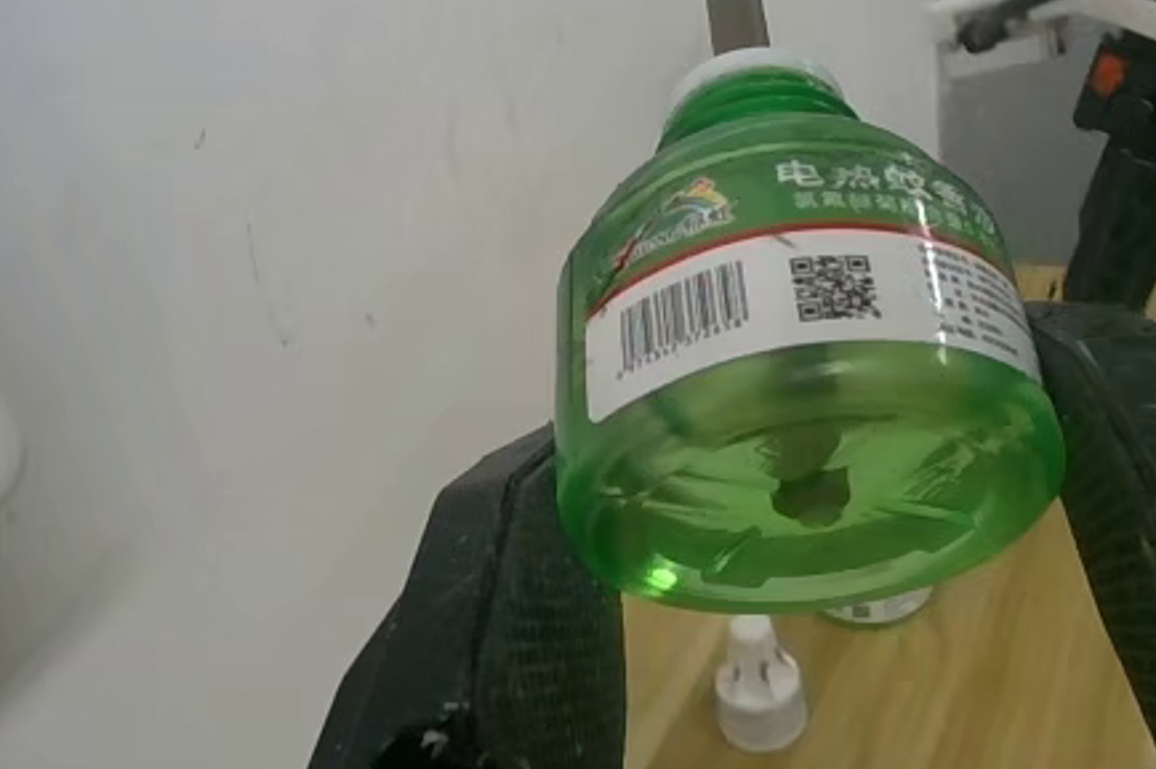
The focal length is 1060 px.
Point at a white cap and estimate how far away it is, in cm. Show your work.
Position in the image: (760, 711)
Endpoints: (717, 683), (800, 683)
Span in pixels = 800 - 717 = 83 px
Actual span: about 2.6 cm
Depth = focal length * actual span / span in pixels = 1060 * 2.6 / 83 = 33.2 cm
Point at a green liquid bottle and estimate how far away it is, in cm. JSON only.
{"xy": [808, 421], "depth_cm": 7.8}
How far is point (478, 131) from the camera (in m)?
0.384
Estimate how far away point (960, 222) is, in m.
0.090
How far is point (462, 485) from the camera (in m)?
0.086
